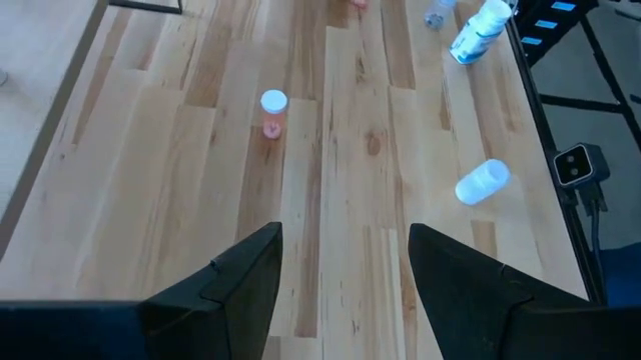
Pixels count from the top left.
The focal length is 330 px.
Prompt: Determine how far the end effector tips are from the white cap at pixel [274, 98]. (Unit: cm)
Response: 26.0 cm

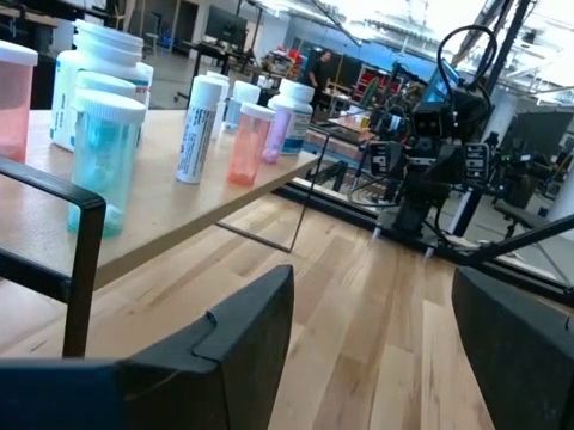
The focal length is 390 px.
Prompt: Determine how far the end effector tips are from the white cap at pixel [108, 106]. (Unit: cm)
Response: 13.0 cm

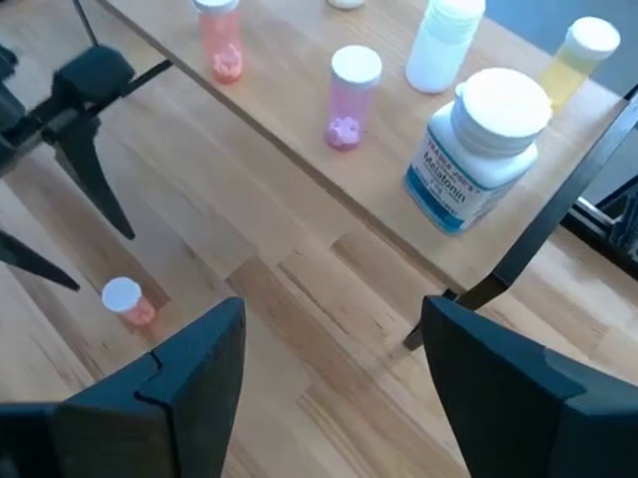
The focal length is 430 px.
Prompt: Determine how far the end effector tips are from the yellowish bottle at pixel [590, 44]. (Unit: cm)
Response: 23.2 cm

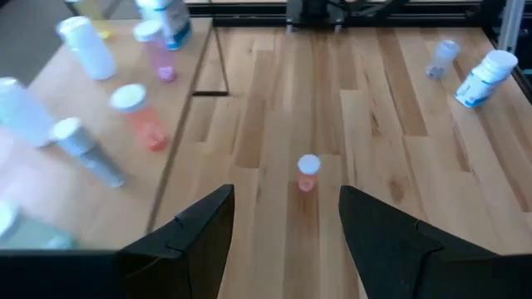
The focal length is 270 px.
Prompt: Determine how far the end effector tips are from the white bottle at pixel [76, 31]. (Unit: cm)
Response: 29.9 cm

